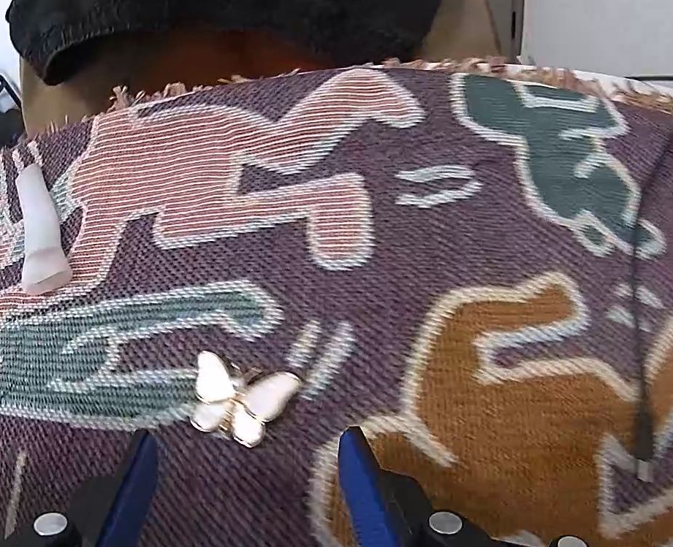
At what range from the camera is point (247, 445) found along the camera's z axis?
149mm

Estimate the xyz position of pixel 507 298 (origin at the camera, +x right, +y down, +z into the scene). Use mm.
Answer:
(70, 8, 173)

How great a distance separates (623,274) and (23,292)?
12.16 inches

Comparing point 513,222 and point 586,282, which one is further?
point 513,222

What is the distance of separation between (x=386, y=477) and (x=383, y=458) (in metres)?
0.05

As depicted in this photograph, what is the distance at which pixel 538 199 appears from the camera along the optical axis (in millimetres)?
198

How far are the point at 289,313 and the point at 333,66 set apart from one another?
0.29 m

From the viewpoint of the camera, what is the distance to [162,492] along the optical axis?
0.468ft

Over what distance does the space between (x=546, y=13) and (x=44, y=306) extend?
1.52m

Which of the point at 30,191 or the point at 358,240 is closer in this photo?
the point at 358,240

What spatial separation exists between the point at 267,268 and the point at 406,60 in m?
0.28

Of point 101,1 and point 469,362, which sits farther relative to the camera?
point 101,1

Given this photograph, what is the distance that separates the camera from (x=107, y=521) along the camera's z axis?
0.227ft

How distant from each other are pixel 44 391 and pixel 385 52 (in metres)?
0.37

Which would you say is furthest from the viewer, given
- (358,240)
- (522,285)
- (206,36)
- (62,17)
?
(206,36)

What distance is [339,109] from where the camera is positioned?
237mm

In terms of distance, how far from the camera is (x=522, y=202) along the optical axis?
0.651 ft

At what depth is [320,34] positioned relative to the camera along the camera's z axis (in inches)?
14.57

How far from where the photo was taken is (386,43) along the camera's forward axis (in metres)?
0.37

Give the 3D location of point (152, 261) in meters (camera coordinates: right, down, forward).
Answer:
(-0.090, -0.007, 0.209)

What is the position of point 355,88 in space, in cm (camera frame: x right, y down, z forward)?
(1.4, -10.4, 23.9)

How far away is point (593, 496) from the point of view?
126 mm

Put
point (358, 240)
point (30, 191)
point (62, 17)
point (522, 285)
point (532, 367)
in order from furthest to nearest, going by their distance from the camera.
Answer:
point (62, 17)
point (30, 191)
point (358, 240)
point (522, 285)
point (532, 367)
